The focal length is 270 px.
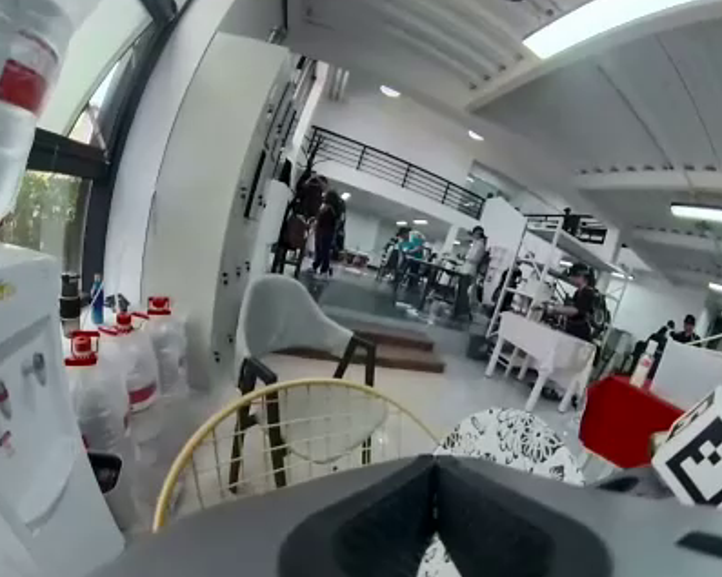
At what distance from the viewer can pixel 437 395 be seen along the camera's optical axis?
2026mm

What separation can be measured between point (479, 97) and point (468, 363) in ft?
9.389

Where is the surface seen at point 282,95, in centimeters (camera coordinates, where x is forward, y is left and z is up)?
(153.8, 51.0, 114.3)

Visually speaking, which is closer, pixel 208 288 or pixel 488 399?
pixel 208 288

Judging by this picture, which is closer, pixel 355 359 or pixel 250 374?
pixel 250 374

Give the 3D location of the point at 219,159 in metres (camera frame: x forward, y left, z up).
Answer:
(1.307, 0.710, 0.631)

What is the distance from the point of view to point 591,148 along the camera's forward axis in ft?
7.421

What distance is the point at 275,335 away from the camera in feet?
3.305

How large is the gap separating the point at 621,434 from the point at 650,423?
128mm

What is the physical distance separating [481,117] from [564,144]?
1073 mm

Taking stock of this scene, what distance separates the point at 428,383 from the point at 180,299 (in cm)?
190.0

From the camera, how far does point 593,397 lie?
0.822 m

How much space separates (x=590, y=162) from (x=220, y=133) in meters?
3.745

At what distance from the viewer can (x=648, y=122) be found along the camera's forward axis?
4.649ft

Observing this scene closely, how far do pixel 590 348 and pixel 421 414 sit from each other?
1.757 m

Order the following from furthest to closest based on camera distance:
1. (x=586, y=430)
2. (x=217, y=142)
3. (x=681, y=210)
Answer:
(x=681, y=210)
(x=217, y=142)
(x=586, y=430)

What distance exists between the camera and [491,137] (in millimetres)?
2799

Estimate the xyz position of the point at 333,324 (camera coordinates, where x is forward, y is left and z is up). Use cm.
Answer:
(112.8, 11.2, -14.5)

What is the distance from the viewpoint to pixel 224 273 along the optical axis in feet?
4.937

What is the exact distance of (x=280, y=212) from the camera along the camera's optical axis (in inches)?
95.14

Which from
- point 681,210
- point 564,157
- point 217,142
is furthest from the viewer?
point 564,157

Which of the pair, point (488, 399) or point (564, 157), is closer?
point (488, 399)

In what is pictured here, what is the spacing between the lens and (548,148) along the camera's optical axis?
273.9 cm
